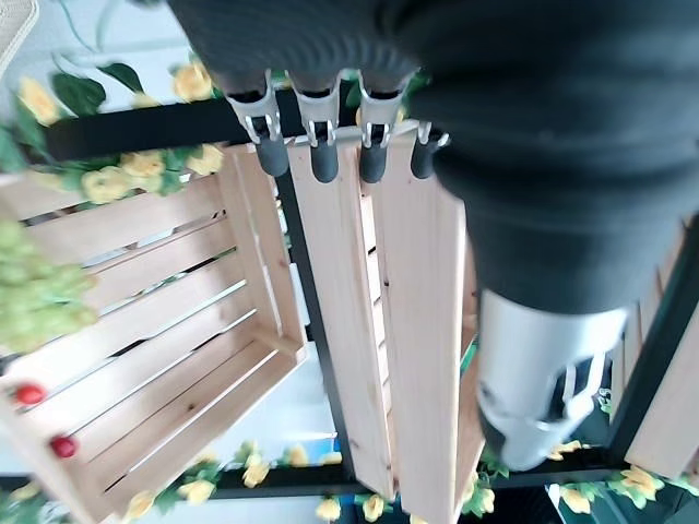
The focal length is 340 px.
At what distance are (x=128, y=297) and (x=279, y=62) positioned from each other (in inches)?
22.68

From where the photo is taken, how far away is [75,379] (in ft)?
1.61

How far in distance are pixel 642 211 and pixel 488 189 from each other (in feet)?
0.07

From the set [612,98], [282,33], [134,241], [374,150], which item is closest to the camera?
[612,98]

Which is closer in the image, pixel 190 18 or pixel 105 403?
pixel 190 18

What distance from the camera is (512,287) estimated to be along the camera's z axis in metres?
0.07

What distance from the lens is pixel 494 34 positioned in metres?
0.05

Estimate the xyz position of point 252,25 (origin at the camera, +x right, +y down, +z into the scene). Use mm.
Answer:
(-20, -49, 66)

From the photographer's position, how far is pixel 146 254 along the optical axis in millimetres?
544

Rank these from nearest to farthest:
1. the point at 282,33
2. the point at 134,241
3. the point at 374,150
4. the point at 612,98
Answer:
the point at 612,98
the point at 282,33
the point at 374,150
the point at 134,241

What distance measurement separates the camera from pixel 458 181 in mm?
65

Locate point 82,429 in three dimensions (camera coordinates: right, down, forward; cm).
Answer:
(-40.8, 22.1, 50.9)

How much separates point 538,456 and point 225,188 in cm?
61.5

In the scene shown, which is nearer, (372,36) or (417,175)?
(372,36)

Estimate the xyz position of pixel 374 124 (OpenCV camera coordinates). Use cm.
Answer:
(0.7, -6.5, 14.2)

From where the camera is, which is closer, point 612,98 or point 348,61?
point 612,98

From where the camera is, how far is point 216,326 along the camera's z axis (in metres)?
0.66

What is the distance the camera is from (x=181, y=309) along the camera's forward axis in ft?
1.98

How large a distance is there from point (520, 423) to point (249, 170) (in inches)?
21.60

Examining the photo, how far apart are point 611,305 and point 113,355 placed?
65.1 centimetres

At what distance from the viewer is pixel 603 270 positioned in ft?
0.19

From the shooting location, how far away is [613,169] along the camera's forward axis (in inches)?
1.98

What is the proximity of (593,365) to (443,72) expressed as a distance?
6.6 centimetres
